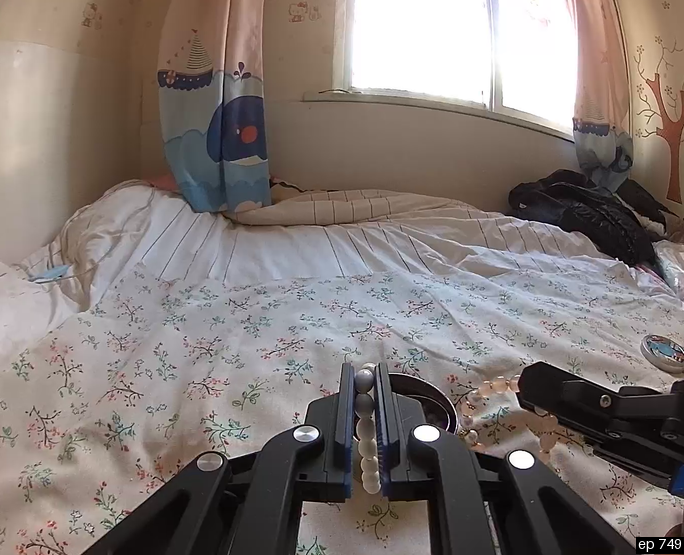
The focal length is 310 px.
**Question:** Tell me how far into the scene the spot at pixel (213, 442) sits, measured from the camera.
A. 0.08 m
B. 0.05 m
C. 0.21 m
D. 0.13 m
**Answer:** C. 0.21 m

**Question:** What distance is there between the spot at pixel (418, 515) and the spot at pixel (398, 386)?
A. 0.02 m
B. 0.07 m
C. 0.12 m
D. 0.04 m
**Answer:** C. 0.12 m

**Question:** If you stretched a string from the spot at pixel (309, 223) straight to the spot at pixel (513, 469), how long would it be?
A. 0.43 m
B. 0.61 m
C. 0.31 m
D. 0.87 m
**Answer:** D. 0.87 m

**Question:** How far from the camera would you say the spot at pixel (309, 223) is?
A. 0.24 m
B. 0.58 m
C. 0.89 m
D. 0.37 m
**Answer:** C. 0.89 m

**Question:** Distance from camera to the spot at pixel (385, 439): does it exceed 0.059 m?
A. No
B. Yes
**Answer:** B. Yes

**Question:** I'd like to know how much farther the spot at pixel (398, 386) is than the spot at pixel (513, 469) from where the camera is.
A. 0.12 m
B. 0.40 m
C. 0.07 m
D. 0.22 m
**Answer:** D. 0.22 m

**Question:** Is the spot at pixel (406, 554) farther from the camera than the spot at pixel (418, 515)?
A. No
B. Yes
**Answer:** A. No

